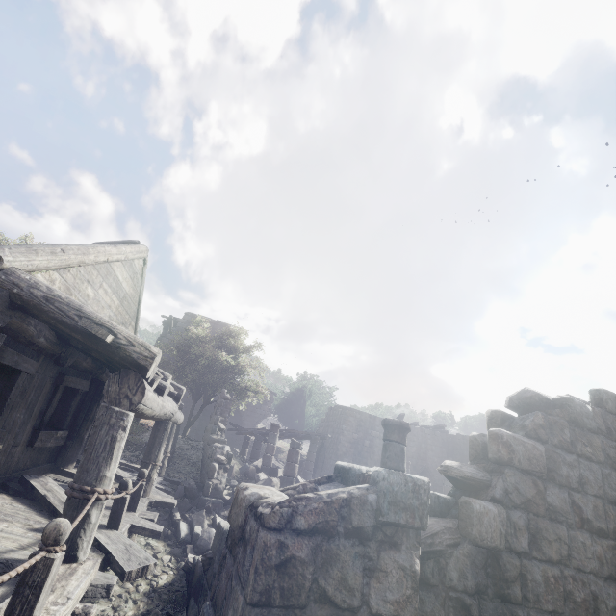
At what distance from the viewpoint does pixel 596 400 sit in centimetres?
470

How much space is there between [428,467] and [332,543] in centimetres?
2657

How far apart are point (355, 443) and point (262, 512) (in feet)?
74.9

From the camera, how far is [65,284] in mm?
6258

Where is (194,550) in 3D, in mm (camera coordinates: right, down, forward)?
(-2771, 5931, 7547)

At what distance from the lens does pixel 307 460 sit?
1895cm

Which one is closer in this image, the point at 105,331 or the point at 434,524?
the point at 434,524

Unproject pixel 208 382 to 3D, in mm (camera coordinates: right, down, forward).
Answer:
(-6241, 4673, 19297)

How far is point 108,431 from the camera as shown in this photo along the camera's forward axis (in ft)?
13.1

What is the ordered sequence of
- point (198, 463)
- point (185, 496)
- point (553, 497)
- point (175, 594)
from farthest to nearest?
point (198, 463), point (185, 496), point (175, 594), point (553, 497)

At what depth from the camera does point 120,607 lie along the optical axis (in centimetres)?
541

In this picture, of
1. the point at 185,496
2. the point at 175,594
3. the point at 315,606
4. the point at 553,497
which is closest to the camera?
the point at 315,606

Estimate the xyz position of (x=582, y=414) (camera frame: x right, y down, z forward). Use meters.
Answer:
(3.83, 1.48, 4.29)

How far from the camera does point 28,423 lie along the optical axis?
19.1 ft

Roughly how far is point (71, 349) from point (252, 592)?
6452 mm

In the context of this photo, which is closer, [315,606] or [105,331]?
[315,606]

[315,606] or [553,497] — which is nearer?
[315,606]

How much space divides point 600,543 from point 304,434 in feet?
57.8

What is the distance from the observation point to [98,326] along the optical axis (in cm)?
420

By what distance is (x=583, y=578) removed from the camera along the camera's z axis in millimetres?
3400

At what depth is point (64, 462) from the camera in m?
7.29

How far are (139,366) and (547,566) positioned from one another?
5.47m

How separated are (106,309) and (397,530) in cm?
861
